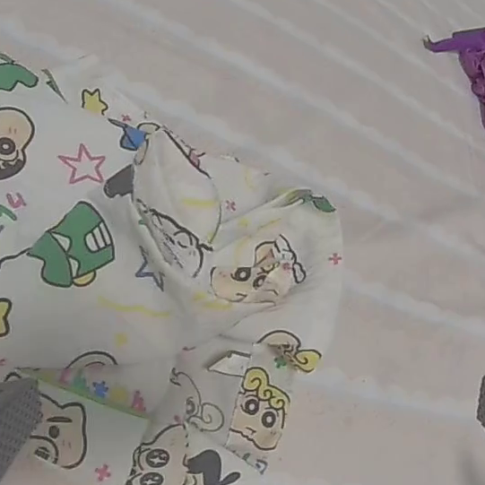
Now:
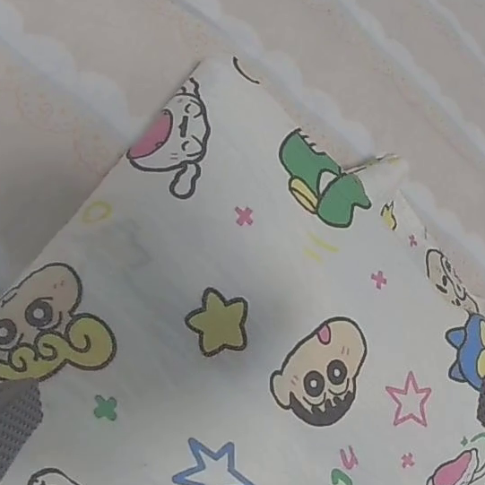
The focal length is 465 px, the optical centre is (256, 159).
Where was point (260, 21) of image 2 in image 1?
out of view
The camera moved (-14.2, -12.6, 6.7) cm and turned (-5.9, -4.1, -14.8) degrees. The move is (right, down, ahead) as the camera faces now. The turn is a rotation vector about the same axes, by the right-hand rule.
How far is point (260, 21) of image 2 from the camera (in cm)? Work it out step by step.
Match in image 1: out of view, so can't triangulate
Estimated depth ≈ 24.6 cm
